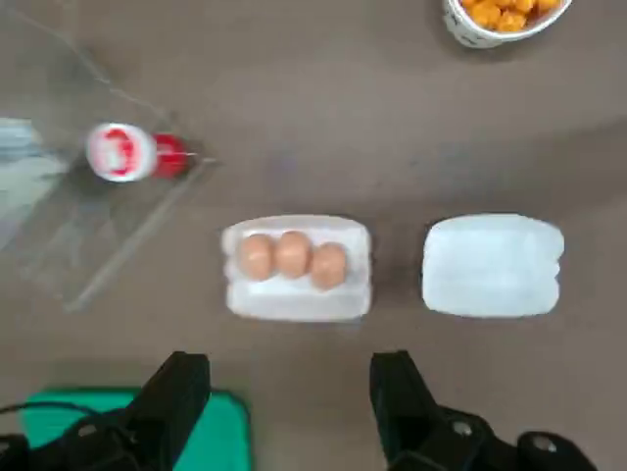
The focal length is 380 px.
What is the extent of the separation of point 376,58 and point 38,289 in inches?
21.69

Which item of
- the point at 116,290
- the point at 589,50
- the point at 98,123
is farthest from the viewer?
the point at 116,290

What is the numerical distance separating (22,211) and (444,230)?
1.529ft

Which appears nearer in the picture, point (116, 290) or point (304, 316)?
point (304, 316)

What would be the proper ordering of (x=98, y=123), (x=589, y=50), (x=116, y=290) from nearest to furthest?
(x=589, y=50) → (x=98, y=123) → (x=116, y=290)

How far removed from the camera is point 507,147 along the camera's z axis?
42.8cm

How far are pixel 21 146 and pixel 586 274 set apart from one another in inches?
24.62

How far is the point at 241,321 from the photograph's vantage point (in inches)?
20.03

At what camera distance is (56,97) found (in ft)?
1.565

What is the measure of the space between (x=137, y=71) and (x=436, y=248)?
41.8 centimetres

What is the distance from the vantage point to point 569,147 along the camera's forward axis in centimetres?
42.1

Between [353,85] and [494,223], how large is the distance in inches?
8.76

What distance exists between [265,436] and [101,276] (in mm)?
323

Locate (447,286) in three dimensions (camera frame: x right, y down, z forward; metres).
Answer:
(0.152, 0.054, 0.441)

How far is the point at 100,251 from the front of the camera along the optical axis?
51.2 cm

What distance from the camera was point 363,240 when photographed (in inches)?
17.55

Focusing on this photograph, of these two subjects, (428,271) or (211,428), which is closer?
(428,271)

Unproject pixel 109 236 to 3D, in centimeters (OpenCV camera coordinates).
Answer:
(-27.8, -0.4, 50.6)

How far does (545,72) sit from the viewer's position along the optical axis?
0.409 metres

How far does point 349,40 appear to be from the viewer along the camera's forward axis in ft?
1.396

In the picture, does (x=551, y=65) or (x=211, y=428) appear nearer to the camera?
(x=551, y=65)

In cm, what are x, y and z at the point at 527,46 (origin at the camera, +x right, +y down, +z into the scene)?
(22.8, -20.9, 40.6)

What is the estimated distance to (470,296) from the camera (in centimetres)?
44.0
